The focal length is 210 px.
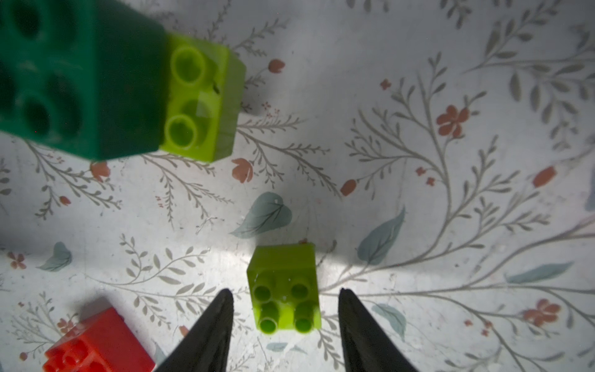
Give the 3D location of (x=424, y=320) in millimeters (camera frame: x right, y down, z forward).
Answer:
(74, 69, 112)

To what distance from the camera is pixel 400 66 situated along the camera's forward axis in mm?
87

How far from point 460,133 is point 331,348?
0.125 m

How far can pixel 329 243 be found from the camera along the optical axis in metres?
0.107

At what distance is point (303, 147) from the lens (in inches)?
3.86

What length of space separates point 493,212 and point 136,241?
0.183m

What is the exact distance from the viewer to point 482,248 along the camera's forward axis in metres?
0.101

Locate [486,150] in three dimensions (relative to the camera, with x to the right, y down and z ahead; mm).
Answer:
(87, -13, 92)

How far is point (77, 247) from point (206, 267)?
0.078 m

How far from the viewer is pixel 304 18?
8.7 centimetres

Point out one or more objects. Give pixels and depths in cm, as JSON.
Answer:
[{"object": "small lime green lego brick", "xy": [283, 283], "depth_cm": 9.1}]

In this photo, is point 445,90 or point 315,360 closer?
point 445,90

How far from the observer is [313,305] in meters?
0.092

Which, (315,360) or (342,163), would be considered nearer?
(342,163)

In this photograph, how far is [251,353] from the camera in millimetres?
127

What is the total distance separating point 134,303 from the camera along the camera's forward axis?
12.7 centimetres

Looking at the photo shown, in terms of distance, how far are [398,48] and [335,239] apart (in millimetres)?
84
